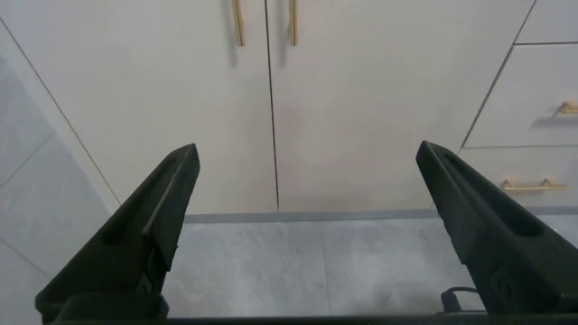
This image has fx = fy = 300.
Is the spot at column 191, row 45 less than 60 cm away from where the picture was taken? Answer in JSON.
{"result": true}
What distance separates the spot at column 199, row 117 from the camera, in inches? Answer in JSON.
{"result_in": 21.5}
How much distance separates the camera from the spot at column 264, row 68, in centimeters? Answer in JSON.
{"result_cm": 48.2}
